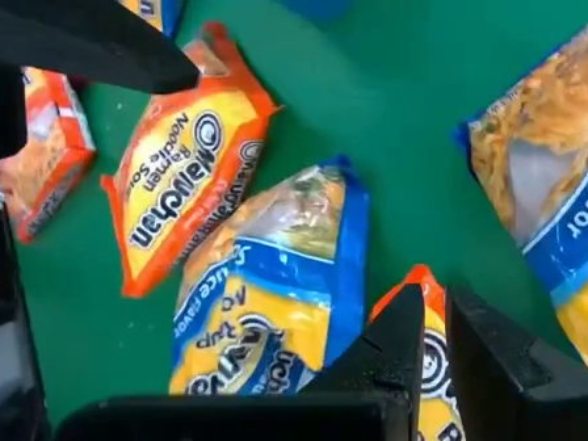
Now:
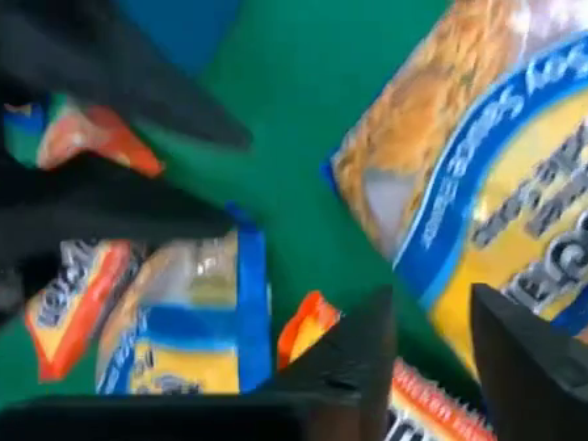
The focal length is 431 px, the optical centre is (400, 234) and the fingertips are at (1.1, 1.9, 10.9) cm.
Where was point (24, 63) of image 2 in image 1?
out of view
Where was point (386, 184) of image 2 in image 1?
[535, 159]
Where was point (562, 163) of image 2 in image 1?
out of view
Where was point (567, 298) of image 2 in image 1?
out of view
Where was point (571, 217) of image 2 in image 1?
out of view
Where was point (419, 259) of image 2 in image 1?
[560, 248]
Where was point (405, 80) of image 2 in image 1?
[577, 52]
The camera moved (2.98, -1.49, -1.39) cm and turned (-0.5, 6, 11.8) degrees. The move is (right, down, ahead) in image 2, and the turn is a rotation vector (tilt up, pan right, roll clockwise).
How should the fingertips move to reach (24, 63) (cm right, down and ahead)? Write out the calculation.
Same point in image 1: out of view, so can't triangulate
Depth ≈ 10.4 cm
Right of the camera = (x - centre x) × depth / focal length = (24 - 400) × 10.4 / 431 = -9.1 cm
Down from the camera = (y - centre y) × depth / focal length = (63 - 234) × 10.4 / 431 = -4.1 cm
Offset = (right, down, depth) - fingertips = (-9.1, -4.1, 10.4) - (1.1, 1.9, 10.9) = (-10.2, -6.0, -0.5) cm
Is that point where the fingertips would close? no
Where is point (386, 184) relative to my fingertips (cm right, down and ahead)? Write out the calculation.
Same point in image 1: (535, 159)
Lens distortion: small
Corrected for the turn = (535, 159) rotated by (0.5, -6, -11.8) degrees = (469, 136)
Disparity in x = 469 - 386 = 83 px
Pixels from centre = 469 - 400 = 69 px
Depth = (focal length × move right - pixels from centre × move ahead) / disparity = (431 × 2.98 - 69 × (-1.39)) / 83 = (1284.38 - (-95.91)) / 83 = 1380.29 / 83 = 16.6 cm
Right of the camera = (x - centre x) × depth / focal length = (386 - 400) × 16.6 / 431 = -0.5 cm
Down from the camera = (y - centre y) × depth / focal length = (184 - 234) × 16.6 / 431 = -1.9 cm
Offset = (right, down, depth) - fingertips = (-0.5, -1.9, 16.6) - (1.1, 1.9, 10.9) = (-1.6, -3.8, 5.7) cm
Is that point where the fingertips would close? no
